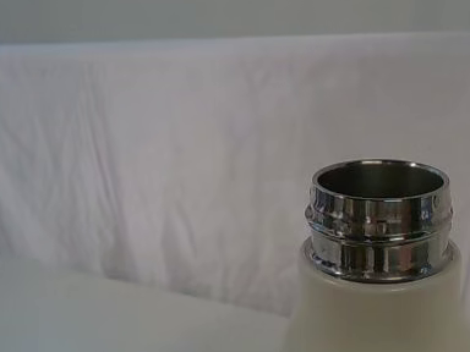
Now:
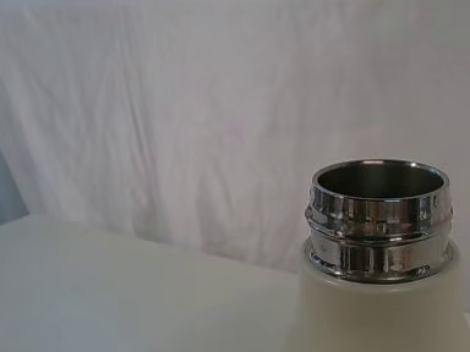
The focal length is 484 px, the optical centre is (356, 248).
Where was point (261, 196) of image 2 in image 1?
[223, 235]
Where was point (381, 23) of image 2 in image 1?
[327, 83]
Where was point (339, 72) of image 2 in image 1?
[291, 125]
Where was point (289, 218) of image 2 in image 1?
[251, 255]
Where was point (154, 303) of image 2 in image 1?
[121, 344]
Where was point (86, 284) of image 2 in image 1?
[54, 326]
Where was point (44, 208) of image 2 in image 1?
[11, 247]
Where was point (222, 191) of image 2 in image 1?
[186, 231]
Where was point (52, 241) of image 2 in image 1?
[19, 283]
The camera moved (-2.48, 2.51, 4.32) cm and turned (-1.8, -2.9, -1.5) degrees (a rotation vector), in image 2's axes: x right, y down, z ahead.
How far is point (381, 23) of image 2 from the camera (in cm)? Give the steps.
In image 1: (327, 83)
Lens distortion: small
Corrected for the turn = (327, 83) rotated by (1.8, 2.9, 1.5) degrees = (356, 66)
Parallax in y = 66 - 23 = 43 px
Pixels from centre = 66 - 248 = -182 px
Depth = (focal length * move down - pixels from centre * move ahead) / parallax = (484 * 2.51 - (-182) * 4.32) / 43 = (1214.84 - (-786.24)) / 43 = 2001.08 / 43 = 46.5 cm
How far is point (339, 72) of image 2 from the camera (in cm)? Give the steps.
In image 1: (291, 125)
Lens distortion: small
Corrected for the turn = (291, 125) rotated by (1.8, 2.9, 1.5) degrees = (319, 108)
Parallax in y = 108 - 72 = 36 px
Pixels from centre = 108 - 248 = -140 px
Depth = (focal length * move down - pixels from centre * move ahead) / parallax = (484 * 2.51 - (-140) * 4.32) / 36 = (1214.84 - (-604.8)) / 36 = 1819.64 / 36 = 50.5 cm
